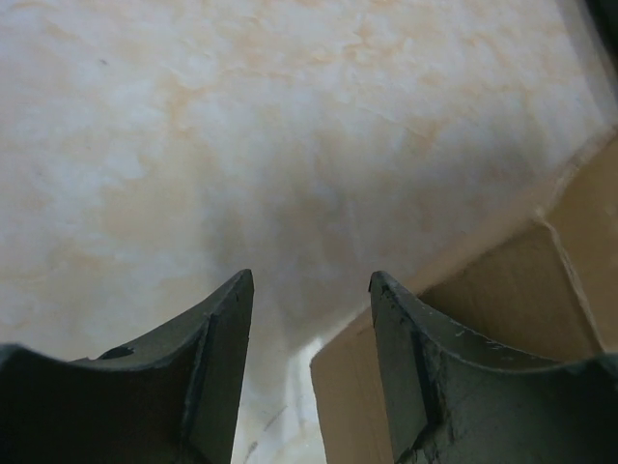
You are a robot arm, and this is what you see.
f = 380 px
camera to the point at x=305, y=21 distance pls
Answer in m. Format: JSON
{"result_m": 0.294}
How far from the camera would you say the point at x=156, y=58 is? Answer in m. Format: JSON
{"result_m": 0.241}
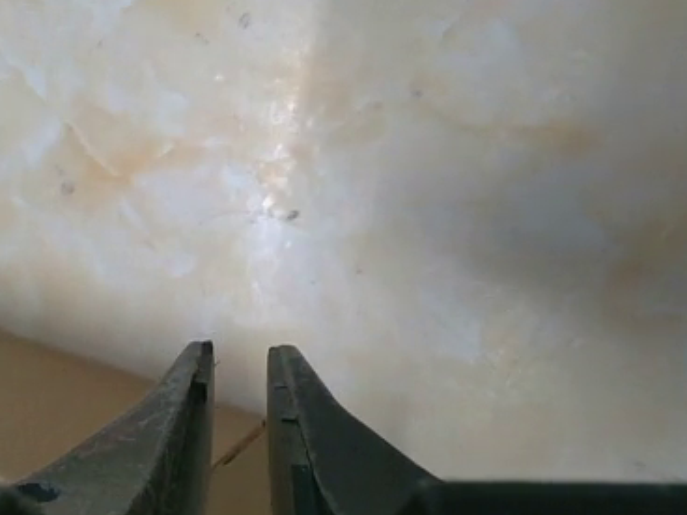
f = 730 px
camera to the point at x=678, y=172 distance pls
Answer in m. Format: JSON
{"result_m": 0.150}
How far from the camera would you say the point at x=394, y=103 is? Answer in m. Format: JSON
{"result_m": 0.172}
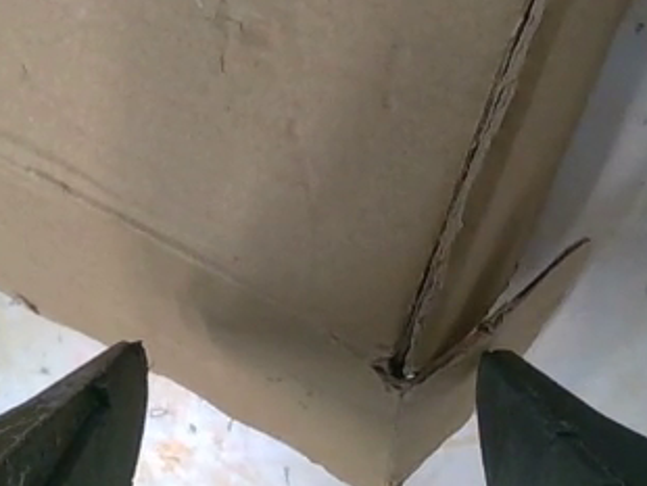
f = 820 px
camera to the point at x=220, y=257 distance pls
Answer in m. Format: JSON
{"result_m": 0.144}
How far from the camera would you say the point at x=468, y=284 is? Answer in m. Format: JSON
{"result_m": 0.140}
